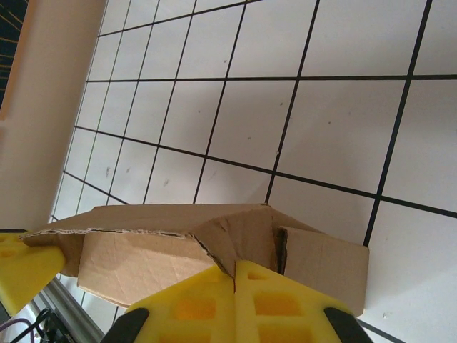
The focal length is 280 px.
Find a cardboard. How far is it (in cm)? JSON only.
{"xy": [115, 246], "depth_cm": 17.3}
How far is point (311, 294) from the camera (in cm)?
6.8
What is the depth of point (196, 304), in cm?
7.0
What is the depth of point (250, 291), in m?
0.07
